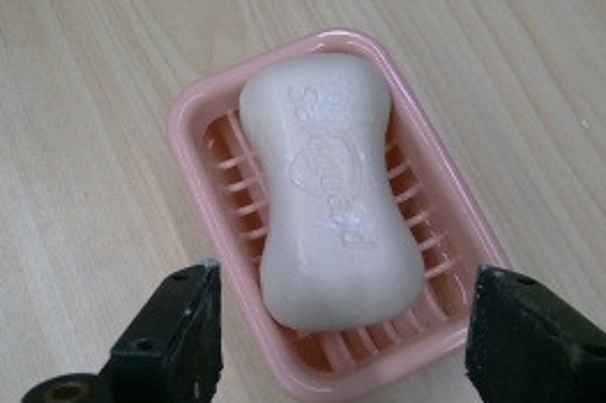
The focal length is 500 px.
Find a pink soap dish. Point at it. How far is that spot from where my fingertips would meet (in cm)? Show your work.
Where the fingertips would meet: at (336, 291), depth ≈ 11.2 cm
Pink soap dish: at (332, 367), depth ≈ 16.5 cm
Forward = object depth - fingertip depth = 16.5 - 11.2 = 5.3 cm
Right of the fingertips ≈ 0.3 cm
Down from the fingertips ≈ 2.8 cm
Total distance = √(forward² + right² + down²) = √(5.3² + 0.3² + 2.8²) = 6.0 cm
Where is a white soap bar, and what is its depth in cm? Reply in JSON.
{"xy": [342, 259], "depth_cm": 14.7}
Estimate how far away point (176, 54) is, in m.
0.22
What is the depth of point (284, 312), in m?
0.15
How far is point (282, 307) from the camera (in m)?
0.15
